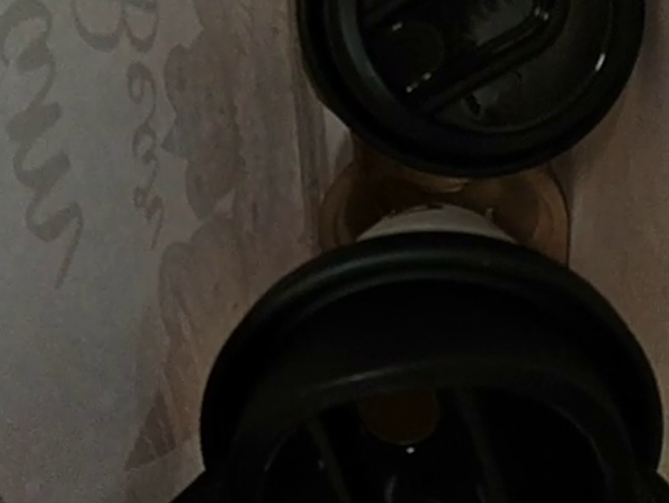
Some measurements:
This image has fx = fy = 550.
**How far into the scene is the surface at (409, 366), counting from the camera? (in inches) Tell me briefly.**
2.6 inches from the camera.

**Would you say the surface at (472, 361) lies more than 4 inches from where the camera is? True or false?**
false

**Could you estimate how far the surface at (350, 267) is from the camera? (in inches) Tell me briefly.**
Somewhere near 3.4 inches.

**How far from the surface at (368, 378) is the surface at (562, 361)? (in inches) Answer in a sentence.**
My estimate is 1.0 inches.

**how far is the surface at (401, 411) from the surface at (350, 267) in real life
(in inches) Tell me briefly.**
About 0.9 inches, straight-line.

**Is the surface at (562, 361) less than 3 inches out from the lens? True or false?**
true

